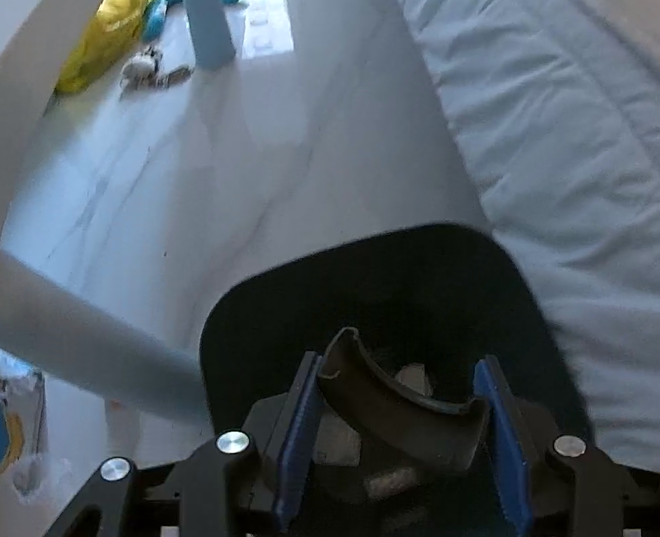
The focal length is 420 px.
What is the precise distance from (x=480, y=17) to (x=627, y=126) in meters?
0.192

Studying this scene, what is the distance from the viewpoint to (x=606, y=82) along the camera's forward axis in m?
0.196

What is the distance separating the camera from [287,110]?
2.272 feet

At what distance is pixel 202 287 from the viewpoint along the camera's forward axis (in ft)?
1.864

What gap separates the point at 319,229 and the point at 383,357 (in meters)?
0.212

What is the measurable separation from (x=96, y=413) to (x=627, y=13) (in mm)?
705

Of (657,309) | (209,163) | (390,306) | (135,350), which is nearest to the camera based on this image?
(657,309)

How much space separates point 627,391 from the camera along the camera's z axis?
0.609 feet

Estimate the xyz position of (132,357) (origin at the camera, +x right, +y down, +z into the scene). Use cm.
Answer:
(-14.3, 6.2, 26.8)

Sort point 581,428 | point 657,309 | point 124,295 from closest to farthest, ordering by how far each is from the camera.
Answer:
point 657,309 → point 581,428 → point 124,295

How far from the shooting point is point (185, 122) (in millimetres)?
694

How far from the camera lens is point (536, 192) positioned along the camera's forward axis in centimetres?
27.5

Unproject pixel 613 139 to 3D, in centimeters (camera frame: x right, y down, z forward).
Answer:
(16.6, -7.8, 19.6)

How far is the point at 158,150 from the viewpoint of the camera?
672mm

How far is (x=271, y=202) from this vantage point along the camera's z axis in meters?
0.618

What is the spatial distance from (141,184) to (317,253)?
1.662 feet

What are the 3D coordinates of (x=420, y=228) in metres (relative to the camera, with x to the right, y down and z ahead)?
(0.061, -0.027, 0.274)

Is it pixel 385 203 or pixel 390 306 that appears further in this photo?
pixel 385 203

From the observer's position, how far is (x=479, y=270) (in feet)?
0.949

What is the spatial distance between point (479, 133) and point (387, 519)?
0.430m

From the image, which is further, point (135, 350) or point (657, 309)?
point (135, 350)

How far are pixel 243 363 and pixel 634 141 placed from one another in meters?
0.292

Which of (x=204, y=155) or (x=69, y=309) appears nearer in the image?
(x=69, y=309)
